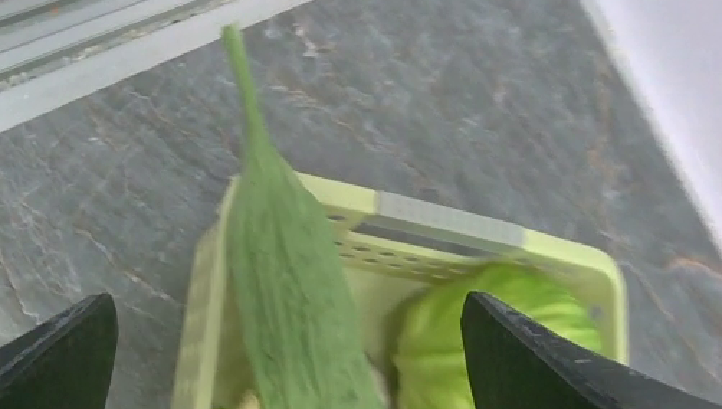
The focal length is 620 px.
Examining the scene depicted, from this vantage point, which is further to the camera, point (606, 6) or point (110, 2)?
point (606, 6)

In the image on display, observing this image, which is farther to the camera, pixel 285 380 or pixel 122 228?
pixel 122 228

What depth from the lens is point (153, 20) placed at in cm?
33.1

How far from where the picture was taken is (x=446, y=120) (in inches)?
15.76

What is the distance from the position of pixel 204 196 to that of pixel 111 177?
0.047m

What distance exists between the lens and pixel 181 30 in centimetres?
33.4

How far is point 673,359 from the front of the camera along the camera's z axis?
453 millimetres

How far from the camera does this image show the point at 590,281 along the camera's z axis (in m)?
0.318

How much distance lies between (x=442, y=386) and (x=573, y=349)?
172mm

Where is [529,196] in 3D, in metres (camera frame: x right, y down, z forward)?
(0.109, -0.005, 0.420)

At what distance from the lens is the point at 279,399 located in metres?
0.217

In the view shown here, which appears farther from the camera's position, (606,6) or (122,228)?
(606,6)

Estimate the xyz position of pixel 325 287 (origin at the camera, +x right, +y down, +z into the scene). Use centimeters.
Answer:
(-1.3, 2.9, 21.7)

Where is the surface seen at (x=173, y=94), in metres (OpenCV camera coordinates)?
(-0.097, -0.057, 0.315)

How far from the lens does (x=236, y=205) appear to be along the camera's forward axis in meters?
0.226

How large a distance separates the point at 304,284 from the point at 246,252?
0.077ft

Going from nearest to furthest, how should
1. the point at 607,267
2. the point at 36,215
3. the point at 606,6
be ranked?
the point at 36,215
the point at 607,267
the point at 606,6

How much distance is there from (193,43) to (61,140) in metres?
0.091

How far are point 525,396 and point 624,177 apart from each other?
15.64 inches

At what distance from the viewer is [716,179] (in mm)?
513

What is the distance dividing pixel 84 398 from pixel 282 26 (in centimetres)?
27.8

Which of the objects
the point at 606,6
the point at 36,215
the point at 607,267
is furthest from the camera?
the point at 606,6

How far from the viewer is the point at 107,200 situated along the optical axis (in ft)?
0.939
